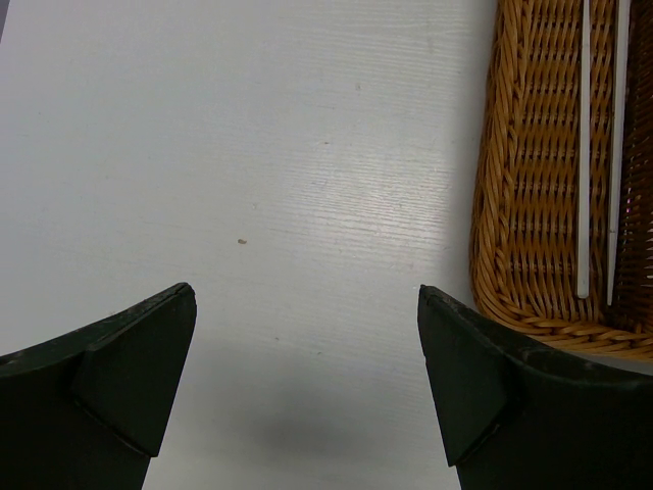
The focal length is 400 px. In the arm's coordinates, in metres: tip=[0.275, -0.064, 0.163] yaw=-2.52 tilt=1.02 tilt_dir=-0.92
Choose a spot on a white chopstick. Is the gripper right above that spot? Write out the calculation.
White chopstick: at (613, 219)
Where the gripper would land: (325, 297)
Gap right in the image ≈ 0.201 m
Gap up in the image ≈ 0.052 m
Image right, in the arm's axes = (cos(yaw), sin(yaw)) = (cos(-2.52), sin(-2.52)) = (-0.813, -0.582)
Image up, in the arm's axes = (-sin(yaw), cos(yaw)) = (0.582, -0.813)
Move = gap right · image right + gap up · image up = 0.201 · (-0.813, -0.582) + 0.052 · (0.582, -0.813) = (-0.133, -0.159) m
New position = tip + move = (0.275, -0.064) + (-0.133, -0.159) = (0.142, -0.223) m
Length of the move = √((-0.133)² + (-0.159)²) = 0.207 m
Lined up (within 0.02 m)? 0.207 ≥ 0.02, so no
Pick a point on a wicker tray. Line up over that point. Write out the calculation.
Wicker tray: at (524, 198)
Where the gripper would land: (325, 297)
Gap right in the image ≈ 0.144 m
Gap up in the image ≈ 0.069 m
Image right, in the arm's axes = (cos(yaw), sin(yaw)) = (cos(-2.52), sin(-2.52)) = (-0.813, -0.582)
Image up, in the arm's axes = (-sin(yaw), cos(yaw)) = (0.582, -0.813)
Move = gap right · image right + gap up · image up = 0.144 · (-0.813, -0.582) + 0.069 · (0.582, -0.813) = (-0.077, -0.140) m
New position = tip + move = (0.275, -0.064) + (-0.077, -0.140) = (0.198, -0.204) m
Length of the move = √((-0.077)² + (-0.140)²) = 0.160 m
Lined up already (within 0.02 m)? 0.160 ≥ 0.02, so no
